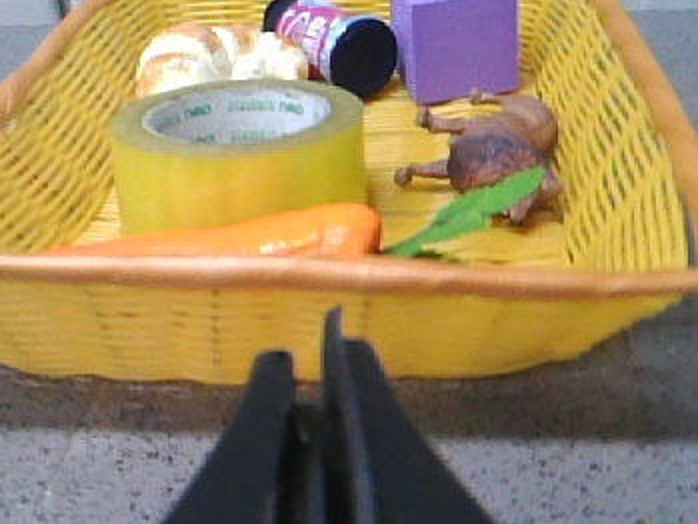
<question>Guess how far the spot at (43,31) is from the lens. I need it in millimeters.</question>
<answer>~765 millimeters</answer>
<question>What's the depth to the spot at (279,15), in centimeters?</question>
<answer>~57.0 centimeters</answer>
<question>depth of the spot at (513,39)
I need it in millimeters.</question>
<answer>~533 millimeters</answer>
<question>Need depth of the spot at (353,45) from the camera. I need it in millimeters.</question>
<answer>~533 millimeters</answer>
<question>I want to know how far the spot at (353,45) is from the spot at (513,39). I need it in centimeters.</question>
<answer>~8.7 centimeters</answer>
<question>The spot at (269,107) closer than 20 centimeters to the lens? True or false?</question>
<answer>false</answer>
